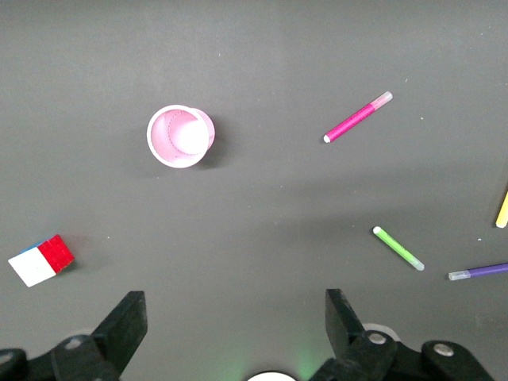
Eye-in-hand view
(1) fingertips to the pink cup near 180,136, forward component along the approach axis only? No need to be exact. Tell me briefly.
Solution: Around 0.38 m forward.
(2) How far do the fingertips need to slide left or right to match up with the pink cup near 180,136? No need to be exact. Tell me briefly.
Solution: Roughly 0.12 m to the left.
(3) image from the wrist: is it up or down to get on the pink cup near 180,136
Tell me briefly.
Solution: Up, as the camera sees it.
